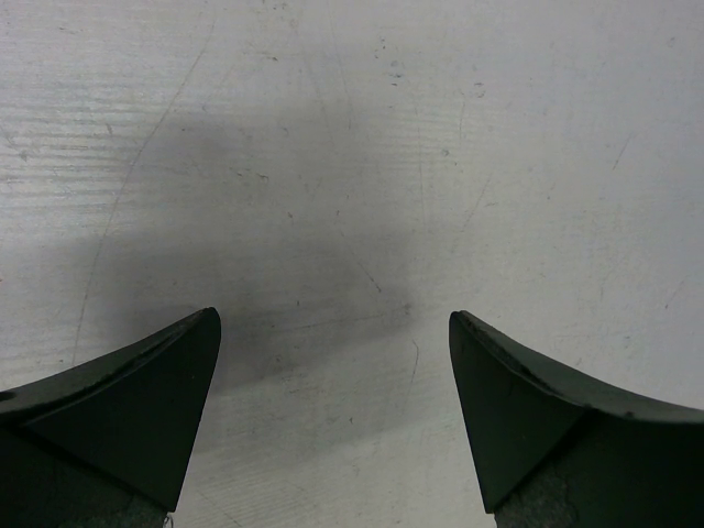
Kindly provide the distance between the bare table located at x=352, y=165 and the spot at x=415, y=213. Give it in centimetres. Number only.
3.3
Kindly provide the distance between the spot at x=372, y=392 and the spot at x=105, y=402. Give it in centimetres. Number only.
12.3
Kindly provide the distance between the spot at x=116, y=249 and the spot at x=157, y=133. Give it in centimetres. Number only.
3.9
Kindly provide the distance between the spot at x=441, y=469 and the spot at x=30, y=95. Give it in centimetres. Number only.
22.0
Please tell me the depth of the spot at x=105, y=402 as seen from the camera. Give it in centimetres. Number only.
8.0
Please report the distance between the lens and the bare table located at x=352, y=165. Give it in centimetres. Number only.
16.3
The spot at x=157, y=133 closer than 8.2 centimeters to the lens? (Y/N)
N.
